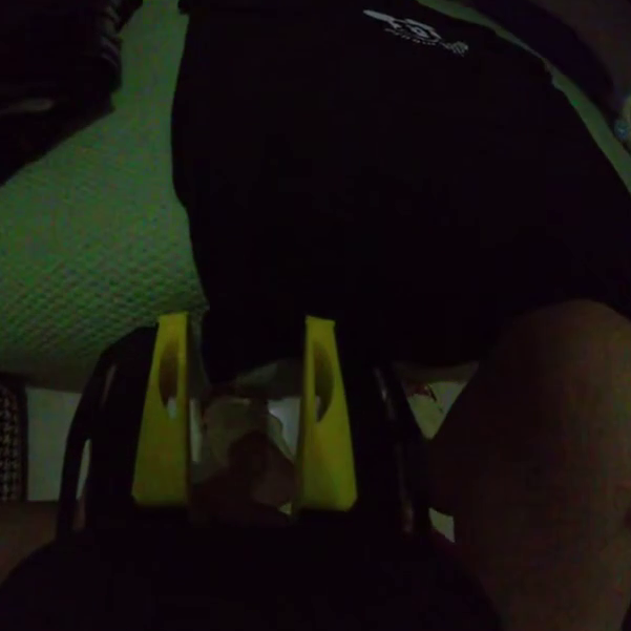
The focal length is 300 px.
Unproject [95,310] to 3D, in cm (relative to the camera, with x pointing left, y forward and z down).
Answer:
(19.6, 21.4, -0.8)

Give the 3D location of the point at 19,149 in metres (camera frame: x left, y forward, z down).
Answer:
(0.270, 0.159, -0.174)

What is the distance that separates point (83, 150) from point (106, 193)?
2.46 inches

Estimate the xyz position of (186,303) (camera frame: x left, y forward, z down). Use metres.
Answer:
(0.108, 0.233, -0.011)

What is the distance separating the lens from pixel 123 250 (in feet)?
0.674

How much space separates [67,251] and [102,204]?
5.2 cm

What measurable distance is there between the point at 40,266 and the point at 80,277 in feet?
0.149

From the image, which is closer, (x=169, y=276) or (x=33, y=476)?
(x=169, y=276)

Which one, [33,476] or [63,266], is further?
[33,476]

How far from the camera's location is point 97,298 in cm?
21.0

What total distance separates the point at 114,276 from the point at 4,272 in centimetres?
12.5

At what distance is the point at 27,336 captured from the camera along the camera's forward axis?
20.4cm

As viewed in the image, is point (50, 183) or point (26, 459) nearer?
point (50, 183)

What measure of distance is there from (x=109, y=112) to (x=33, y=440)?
0.901 meters

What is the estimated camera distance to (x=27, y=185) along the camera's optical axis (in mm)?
172

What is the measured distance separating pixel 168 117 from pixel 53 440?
88.1cm

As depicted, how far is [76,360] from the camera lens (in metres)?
0.245

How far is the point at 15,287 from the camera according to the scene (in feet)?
0.585

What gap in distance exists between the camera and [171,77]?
23.3cm

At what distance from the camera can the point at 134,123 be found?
0.690 ft

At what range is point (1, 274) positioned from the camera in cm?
16.9
